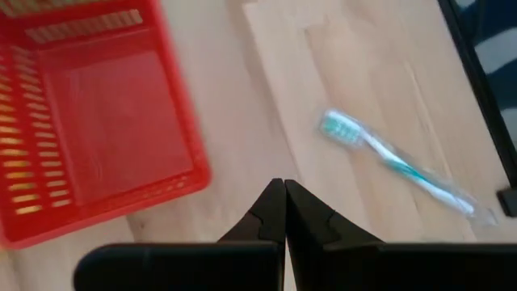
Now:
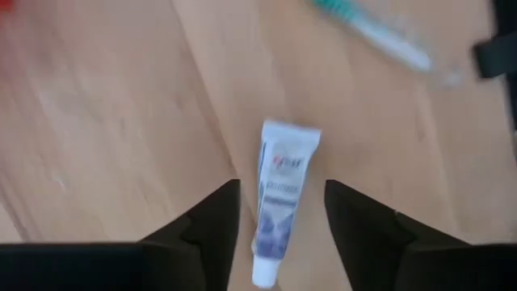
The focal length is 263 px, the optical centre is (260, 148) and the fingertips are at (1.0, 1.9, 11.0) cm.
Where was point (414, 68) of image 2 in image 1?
[465, 214]
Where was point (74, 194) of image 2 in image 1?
out of view
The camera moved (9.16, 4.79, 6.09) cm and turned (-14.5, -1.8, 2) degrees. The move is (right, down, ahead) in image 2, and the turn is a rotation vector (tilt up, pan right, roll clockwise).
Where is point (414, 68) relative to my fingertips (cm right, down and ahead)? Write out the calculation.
In image 1: (465, 214)
Lens distortion: small
Corrected for the turn = (465, 214) rotated by (14.5, 1.8, -2) degrees = (474, 140)
Shift in y = 140 − 68 = 72 px
Pixels from centre = 140 − 148 = -8 px
Depth = (focal length × move down − pixels from centre × move ahead) / shift = (263 × 4.79 − (-8) × 6.09) / 72 = (1259.77 − (-48.72)) / 72 = 1308.49 / 72 = 18.2 cm
Right of the camera ≈ 10.8 cm
Down from the camera ≈ -5.6 cm
From the fingertips = (right, down, depth) − fingertips = (10.8, -5.6, 18.2) − (1.0, 1.9, 11.0) = (9.8, -7.5, 7.2) cm
Between the fingers? no
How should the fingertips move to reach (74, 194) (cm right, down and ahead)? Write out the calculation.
In image 1: out of view, so can't triangulate
Depth ≈ 16.1 cm
Right of the camera ≈ -11.6 cm
Down from the camera ≈ 2.8 cm
From the fingertips = (right, down, depth) − fingertips = (-11.6, 2.8, 16.1) − (1.0, 1.9, 11.0) = (-12.6, 0.9, 5.1) cm
Between the fingers? no
